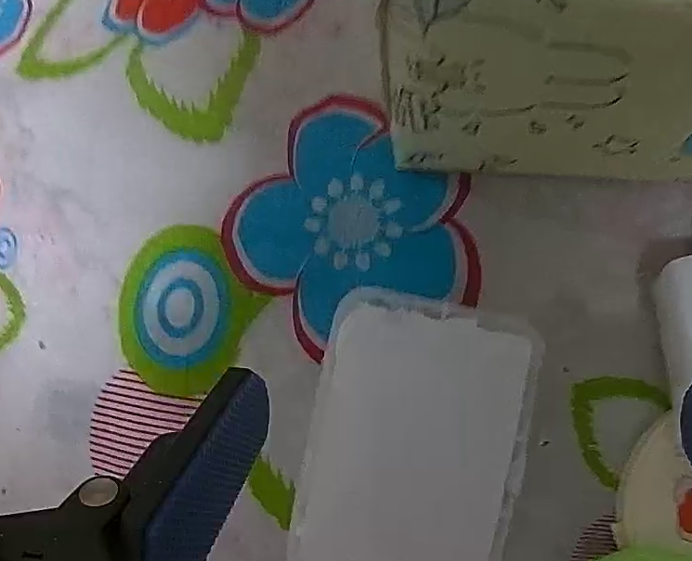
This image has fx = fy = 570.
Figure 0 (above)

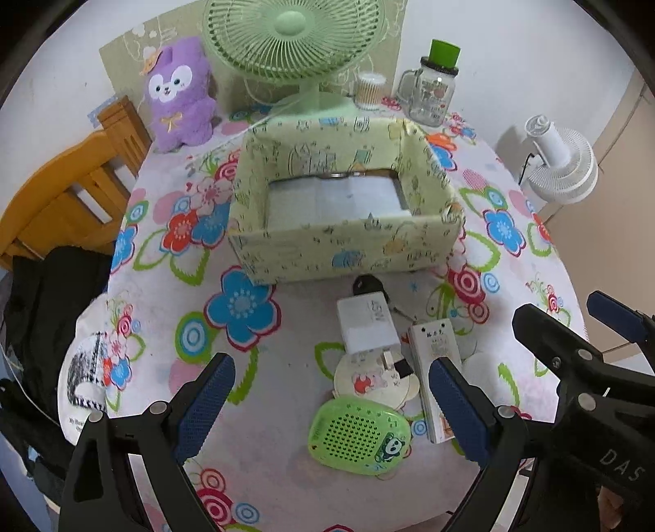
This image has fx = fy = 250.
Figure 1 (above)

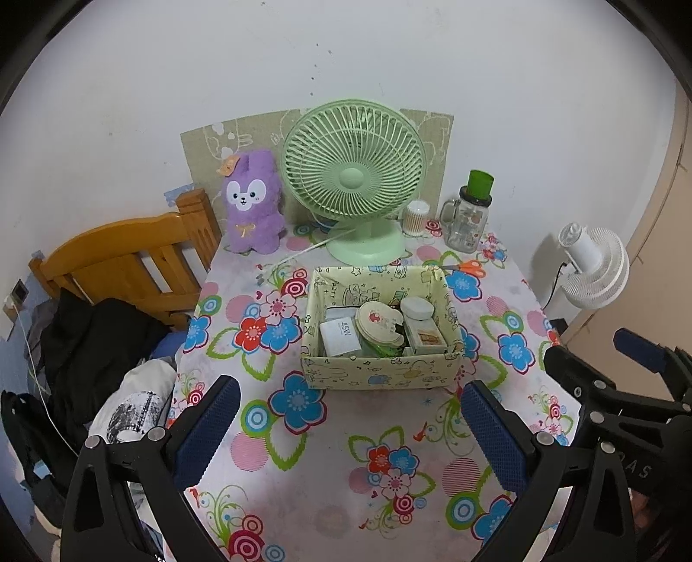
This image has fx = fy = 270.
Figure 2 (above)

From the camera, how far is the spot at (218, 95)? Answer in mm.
366 millimeters
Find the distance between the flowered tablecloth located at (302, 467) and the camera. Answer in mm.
297 millimeters
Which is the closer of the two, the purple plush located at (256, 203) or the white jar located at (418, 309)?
the white jar
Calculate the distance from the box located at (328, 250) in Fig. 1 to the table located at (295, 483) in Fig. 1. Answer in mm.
223 millimeters
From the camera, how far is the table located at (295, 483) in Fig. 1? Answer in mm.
187 millimeters
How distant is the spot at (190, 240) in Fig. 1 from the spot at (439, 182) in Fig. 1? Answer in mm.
299 millimeters
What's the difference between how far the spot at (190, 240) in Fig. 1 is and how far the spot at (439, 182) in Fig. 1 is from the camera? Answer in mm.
76 millimeters
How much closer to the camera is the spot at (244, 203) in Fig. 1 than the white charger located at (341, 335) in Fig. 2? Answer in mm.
156 millimeters
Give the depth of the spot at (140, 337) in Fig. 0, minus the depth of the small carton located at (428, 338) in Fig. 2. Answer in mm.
-150 millimeters
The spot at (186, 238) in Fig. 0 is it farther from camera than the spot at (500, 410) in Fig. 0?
yep
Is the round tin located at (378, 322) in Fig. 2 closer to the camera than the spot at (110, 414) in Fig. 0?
nope
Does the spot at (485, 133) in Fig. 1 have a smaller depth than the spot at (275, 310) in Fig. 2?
nope
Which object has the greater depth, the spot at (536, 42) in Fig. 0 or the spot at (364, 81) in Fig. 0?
the spot at (364, 81) in Fig. 0
